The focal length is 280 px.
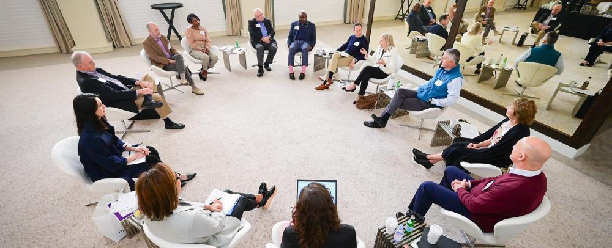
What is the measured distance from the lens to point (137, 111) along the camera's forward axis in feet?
11.2

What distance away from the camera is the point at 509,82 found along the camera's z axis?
5164 millimetres

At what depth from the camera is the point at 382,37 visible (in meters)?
4.20

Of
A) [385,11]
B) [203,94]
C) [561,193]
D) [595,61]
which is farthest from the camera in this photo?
[385,11]

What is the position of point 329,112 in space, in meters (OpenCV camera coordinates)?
(0.36, -0.18, 4.27)

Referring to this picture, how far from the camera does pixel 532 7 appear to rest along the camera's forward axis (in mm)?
6668

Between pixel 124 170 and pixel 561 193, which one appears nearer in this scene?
pixel 124 170

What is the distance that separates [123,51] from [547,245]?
8050 millimetres

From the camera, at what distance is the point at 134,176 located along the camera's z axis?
2367 mm

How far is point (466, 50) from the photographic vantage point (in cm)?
488

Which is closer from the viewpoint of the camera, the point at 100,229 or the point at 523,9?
the point at 100,229

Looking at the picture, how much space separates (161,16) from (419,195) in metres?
7.13

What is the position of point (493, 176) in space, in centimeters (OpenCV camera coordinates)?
(161, 45, 239)

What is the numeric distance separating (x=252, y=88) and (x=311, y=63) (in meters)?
1.72

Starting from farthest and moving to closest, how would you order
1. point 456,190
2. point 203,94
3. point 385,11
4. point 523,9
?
point 385,11
point 523,9
point 203,94
point 456,190

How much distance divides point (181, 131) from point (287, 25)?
551 centimetres

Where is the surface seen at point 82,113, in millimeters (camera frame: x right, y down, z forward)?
(-1725, -78, 2152)

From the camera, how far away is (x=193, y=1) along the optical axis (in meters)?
6.99

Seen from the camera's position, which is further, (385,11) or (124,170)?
(385,11)

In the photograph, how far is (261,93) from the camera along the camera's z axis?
479cm

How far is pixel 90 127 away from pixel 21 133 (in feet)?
8.18

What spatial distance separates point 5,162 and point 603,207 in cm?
629

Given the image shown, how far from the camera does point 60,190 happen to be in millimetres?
2770
